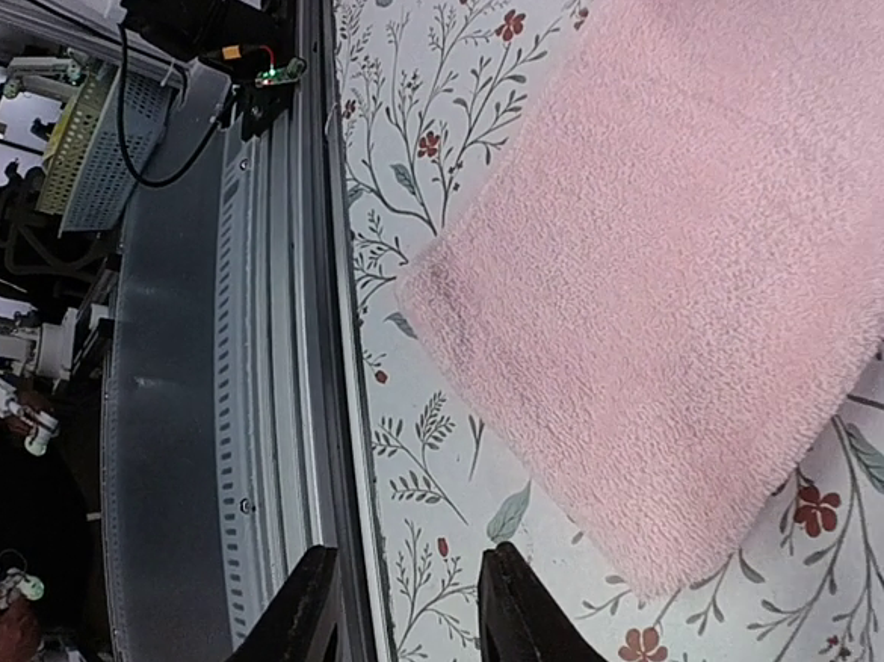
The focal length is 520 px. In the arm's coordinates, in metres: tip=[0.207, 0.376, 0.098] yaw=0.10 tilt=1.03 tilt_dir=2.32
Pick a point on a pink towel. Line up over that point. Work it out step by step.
Pink towel: at (653, 298)
Spot straight below the gripper: (604, 511)
Gap right in the picture ≈ 0.027 m
Gap up in the picture ≈ 0.069 m
Picture right, in the arm's axes = (cos(yaw), sin(yaw)) = (cos(0.10), sin(0.10)) = (0.995, 0.100)
Picture up, in the arm's axes = (-sin(yaw), cos(yaw)) = (-0.100, 0.995)
Move = gap right * picture right + gap up * picture up = 0.027 * (0.995, 0.100) + 0.069 * (-0.100, 0.995) = (0.020, 0.071) m
Goal = tip + move = (0.207, 0.376) + (0.020, 0.071) = (0.227, 0.447) m
Length of the move = sqrt(0.020^2 + 0.071^2) = 0.074 m
Lined up to begin with (within 0.02 m)? 0.074 >= 0.02, so no
